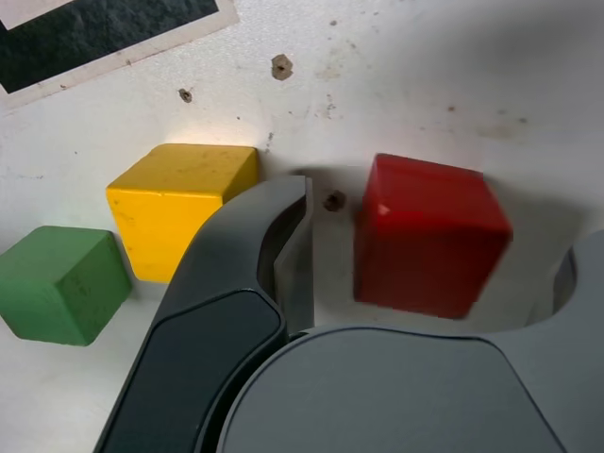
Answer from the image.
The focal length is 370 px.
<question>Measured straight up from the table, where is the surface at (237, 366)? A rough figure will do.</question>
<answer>4 in</answer>
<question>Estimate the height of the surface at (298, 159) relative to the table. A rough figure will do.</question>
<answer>0 in</answer>
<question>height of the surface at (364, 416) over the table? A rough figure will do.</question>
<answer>4 in</answer>
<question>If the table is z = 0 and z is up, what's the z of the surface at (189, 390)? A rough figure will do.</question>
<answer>4 in</answer>
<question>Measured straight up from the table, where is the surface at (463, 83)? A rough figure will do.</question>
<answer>0 in</answer>
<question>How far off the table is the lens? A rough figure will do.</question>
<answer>5 in</answer>
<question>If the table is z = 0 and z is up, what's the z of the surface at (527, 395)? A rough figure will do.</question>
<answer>4 in</answer>
